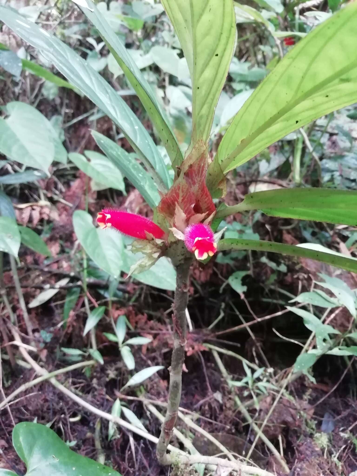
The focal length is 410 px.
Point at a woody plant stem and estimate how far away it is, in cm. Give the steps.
Pixel: (176, 359)
Endpoints: (164, 463), (186, 256)
Apparent size = √((186 - 164)² + (463 - 256)²) = 208 px
Actual size ≈ 9.6 cm
Distance = focal length × actual size / apparent size = 410 × 9.6 / 208 = 18.9 cm
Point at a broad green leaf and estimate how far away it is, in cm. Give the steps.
Pixel: (129, 168)
Endpoints: (94, 131), (158, 203)
Apparent size = √((158 - 94)² + (203 - 131)²) = 96 px
Actual size ≈ 5.4 cm
Distance = focal length × actual size / apparent size = 410 × 5.4 / 96 = 23.1 cm
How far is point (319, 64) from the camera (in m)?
0.127
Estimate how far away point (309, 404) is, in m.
0.311
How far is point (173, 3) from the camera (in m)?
0.145
